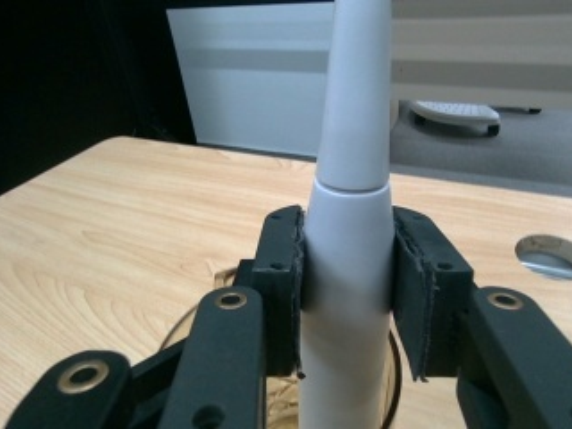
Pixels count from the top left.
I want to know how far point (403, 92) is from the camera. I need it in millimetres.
1227
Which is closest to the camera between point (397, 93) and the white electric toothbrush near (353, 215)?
white electric toothbrush near (353, 215)
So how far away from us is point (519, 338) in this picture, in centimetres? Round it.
6
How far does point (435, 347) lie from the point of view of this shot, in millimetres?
75
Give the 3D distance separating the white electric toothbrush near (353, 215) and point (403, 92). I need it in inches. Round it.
50
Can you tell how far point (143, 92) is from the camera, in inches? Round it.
57
